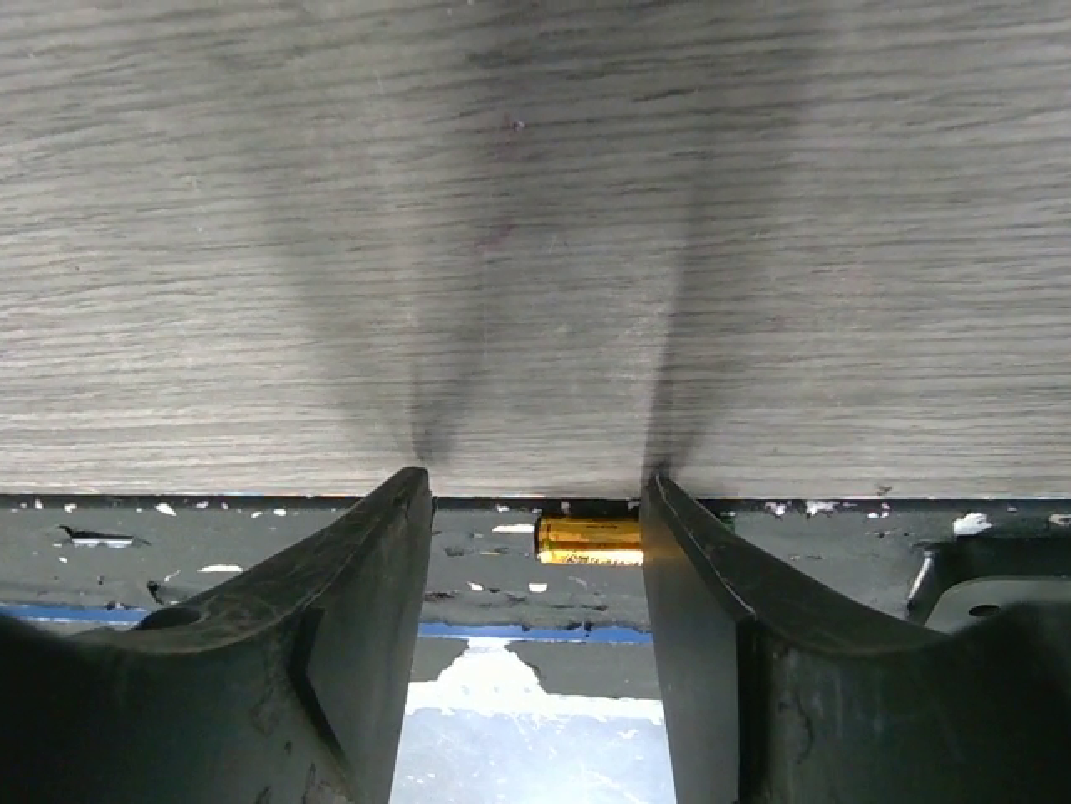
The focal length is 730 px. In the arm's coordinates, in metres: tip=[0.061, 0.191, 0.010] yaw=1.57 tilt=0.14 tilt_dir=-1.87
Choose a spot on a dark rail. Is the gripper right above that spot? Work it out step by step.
Dark rail: pixel (89, 543)
Going straight down, the gripper lands at: (537, 474)
Gap right in the picture ≈ -0.125 m
Gap up in the picture ≈ -0.050 m
Picture right, in the arm's axes = (cos(yaw), sin(yaw)) = (cos(1.57), sin(1.57)) = (0.001, 1.000)
Picture up, in the arm's axes = (-sin(yaw), cos(yaw)) = (-1.000, 0.001)
Move = gap right * picture right + gap up * picture up = -0.125 * (0.001, 1.000) + (-0.050) * (-1.000, 0.001) = (0.050, -0.125) m
Goal = tip + move = (0.061, 0.191) + (0.050, -0.125) = (0.111, 0.066) m
Distance to move = sqrt(0.050^2 + (-0.125)^2) = 0.135 m
Lined up (within 0.02 m)? 0.135 >= 0.02, so no
